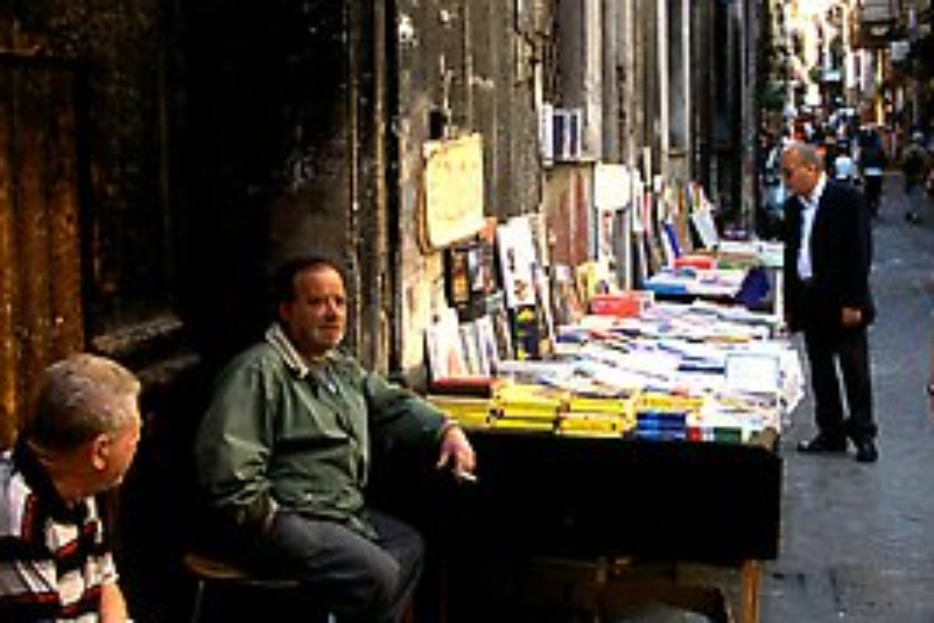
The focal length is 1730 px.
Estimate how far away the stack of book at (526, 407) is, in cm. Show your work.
Endpoints: (490, 405), (562, 411)
True size ~ 25.0 cm
Size in pixels = sqrt((562 - 490)**2 + (411 - 405)**2) = 72 px
Depth = focal length * true size / size in pixels = 1730 * 25.0 / 72 = 600.7 cm
